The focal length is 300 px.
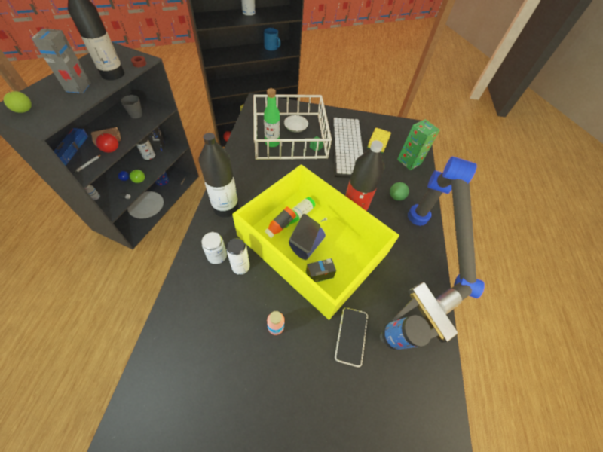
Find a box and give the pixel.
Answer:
(417, 144)

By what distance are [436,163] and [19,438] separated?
2.629m

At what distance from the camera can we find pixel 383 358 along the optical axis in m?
0.801

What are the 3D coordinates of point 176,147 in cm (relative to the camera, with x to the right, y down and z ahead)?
(-72.3, -45.4, 170.6)

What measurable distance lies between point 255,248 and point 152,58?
1023mm

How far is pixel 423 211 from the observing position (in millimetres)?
1011

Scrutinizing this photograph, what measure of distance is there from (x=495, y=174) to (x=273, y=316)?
6.897 ft

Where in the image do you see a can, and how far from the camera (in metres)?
(238, 255), 0.805 metres

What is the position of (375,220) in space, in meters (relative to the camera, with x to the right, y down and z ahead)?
(0.227, -0.017, 0.907)

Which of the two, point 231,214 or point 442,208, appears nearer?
point 231,214

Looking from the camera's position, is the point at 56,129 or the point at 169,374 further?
the point at 56,129

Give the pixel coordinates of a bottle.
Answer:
[302, 209]

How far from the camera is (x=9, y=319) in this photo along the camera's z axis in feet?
4.509

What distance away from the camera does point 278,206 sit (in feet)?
3.468

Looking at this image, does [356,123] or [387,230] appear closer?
[387,230]

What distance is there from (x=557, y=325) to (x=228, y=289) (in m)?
1.707

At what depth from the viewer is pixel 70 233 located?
1.639 m

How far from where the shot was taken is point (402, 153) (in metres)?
1.201

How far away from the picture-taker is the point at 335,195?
3.172ft

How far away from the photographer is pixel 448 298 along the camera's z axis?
0.809 metres
